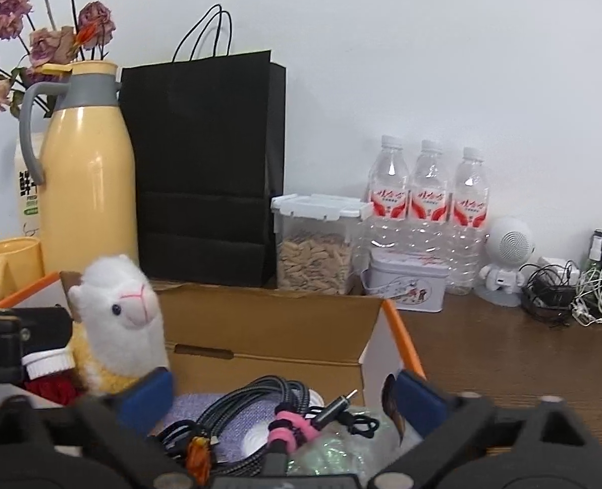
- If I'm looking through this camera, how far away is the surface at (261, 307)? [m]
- 0.323 meters from the camera.
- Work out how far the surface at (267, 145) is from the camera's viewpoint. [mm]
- Roughly 476 millimeters.
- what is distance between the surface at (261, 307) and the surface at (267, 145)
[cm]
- Roughly 24.0 centimeters.
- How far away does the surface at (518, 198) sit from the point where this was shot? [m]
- It's 0.545 meters away.
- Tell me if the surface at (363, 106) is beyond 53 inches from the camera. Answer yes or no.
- No.
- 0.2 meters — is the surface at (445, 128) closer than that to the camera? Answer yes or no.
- No.
